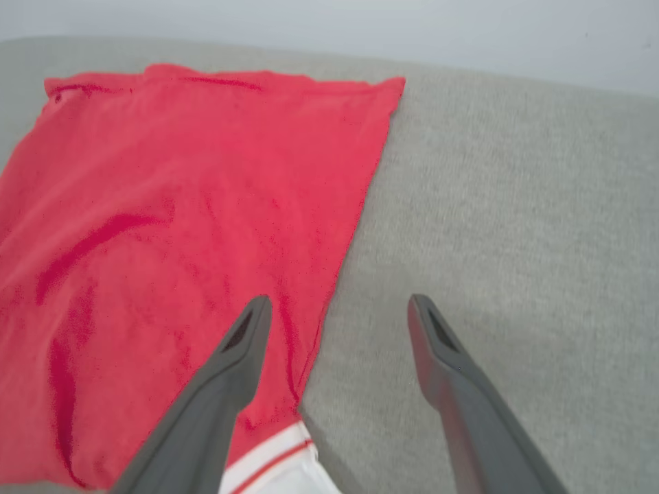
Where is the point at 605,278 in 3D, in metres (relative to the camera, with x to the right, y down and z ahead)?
(0.178, 0.021, 0.213)

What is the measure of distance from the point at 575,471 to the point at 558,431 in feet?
0.07

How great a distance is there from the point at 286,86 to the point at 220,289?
20.2cm

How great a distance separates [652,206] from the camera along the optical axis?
0.758ft

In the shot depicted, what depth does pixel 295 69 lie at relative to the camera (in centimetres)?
33.3

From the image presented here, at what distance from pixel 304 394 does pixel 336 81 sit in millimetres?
268

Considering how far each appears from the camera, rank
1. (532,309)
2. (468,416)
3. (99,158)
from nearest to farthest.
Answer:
(468,416)
(532,309)
(99,158)

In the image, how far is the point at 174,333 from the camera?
230 millimetres

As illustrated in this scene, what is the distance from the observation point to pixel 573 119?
0.27 meters

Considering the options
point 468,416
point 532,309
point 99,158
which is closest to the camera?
point 468,416

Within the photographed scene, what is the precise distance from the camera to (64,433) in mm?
211

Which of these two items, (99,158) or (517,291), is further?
(99,158)

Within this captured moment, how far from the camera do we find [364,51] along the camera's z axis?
0.45 m

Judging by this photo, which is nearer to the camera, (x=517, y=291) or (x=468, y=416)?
(x=468, y=416)

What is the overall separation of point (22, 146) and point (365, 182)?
0.32 m

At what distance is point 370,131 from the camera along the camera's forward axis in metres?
0.28

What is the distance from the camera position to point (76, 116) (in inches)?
12.58

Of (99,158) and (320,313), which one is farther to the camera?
(99,158)

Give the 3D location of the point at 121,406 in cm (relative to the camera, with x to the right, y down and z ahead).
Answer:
(-13.3, 10.2, 21.4)

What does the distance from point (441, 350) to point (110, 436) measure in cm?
22.3

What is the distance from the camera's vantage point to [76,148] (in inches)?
12.07

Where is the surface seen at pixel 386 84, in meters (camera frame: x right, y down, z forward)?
(0.051, -0.143, 0.295)

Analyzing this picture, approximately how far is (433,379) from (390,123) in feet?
0.80
